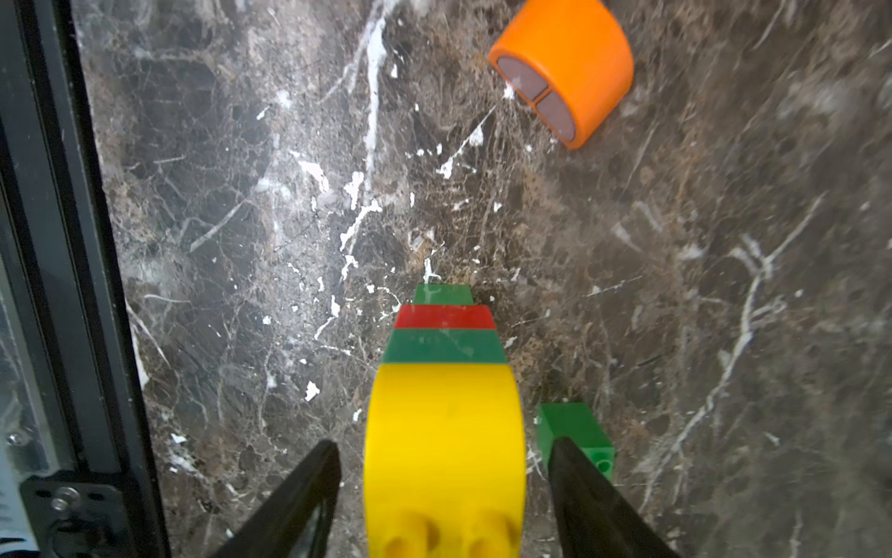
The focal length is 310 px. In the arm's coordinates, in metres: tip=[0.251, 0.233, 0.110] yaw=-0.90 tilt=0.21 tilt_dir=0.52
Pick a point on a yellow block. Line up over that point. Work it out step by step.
Yellow block: at (444, 483)
Spot straight below the gripper: (441, 318)
Offset right in the image: about -0.002 m
Offset up in the image: about 0.020 m (as if seen from straight overhead; perspective puts the point's pixel below the landing spot)
Image right, in the arm's axes = (cos(yaw), sin(yaw)) = (cos(-0.90), sin(-0.90)) = (0.622, -0.783)
Image up, in the arm's axes = (-sin(yaw), cos(yaw)) = (0.783, 0.622)
Move = offset right * image right + offset up * image up = -0.002 * (0.622, -0.783) + 0.020 * (0.783, 0.622) = (0.014, 0.014) m
Goal = tip + move = (0.251, 0.233) + (0.014, 0.014) = (0.265, 0.247) m
Length of the move = sqrt(0.014^2 + 0.014^2) = 0.01980 m
Already lined up (within 0.02 m)? 0.01980 < 0.02, so yes
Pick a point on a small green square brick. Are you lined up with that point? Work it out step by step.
Small green square brick: at (565, 419)
Spot straight below the gripper: (441, 318)
Offset right in the image: about 0.077 m
Offset up in the image: about -0.057 m
Image right, in the arm's axes = (cos(yaw), sin(yaw)) = (cos(-0.90), sin(-0.90)) = (0.622, -0.783)
Image up, in the arm's axes = (-sin(yaw), cos(yaw)) = (0.783, 0.622)
Move = offset right * image right + offset up * image up = 0.077 * (0.622, -0.783) + (-0.057) * (0.783, 0.622) = (0.003, -0.096) m
Goal = tip + move = (0.251, 0.233) + (0.003, -0.096) = (0.254, 0.137) m
Length of the move = sqrt(0.003^2 + (-0.096)^2) = 0.096 m
Lined up (within 0.02 m)? 0.096 >= 0.02, so no
